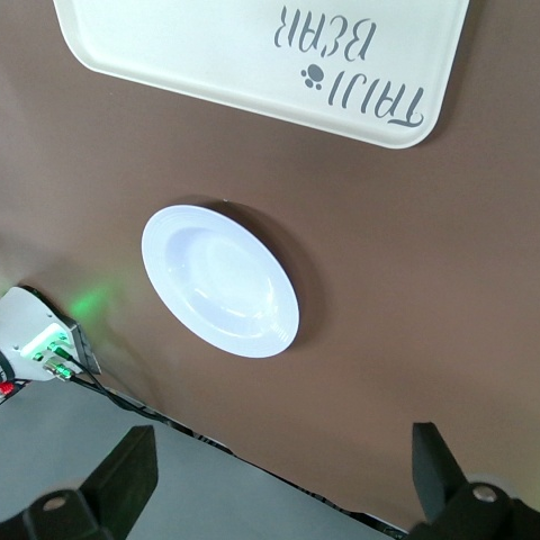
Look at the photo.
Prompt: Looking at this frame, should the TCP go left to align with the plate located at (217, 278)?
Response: yep

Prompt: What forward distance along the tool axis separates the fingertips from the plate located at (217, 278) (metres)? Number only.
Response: 0.388

